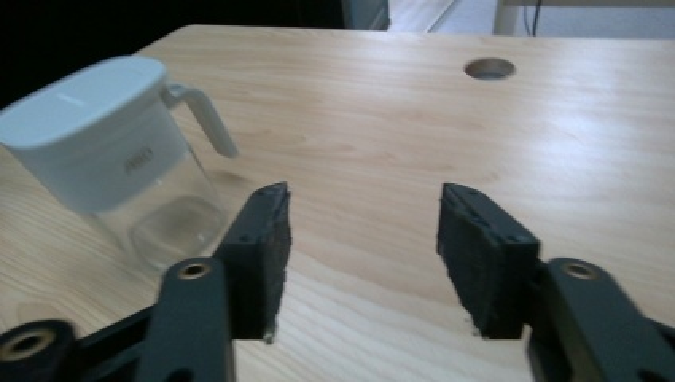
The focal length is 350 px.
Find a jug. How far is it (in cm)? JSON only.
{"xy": [89, 131], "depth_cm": 16.8}
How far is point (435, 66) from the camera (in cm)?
38.0
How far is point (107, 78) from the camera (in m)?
0.202
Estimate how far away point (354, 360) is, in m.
0.176
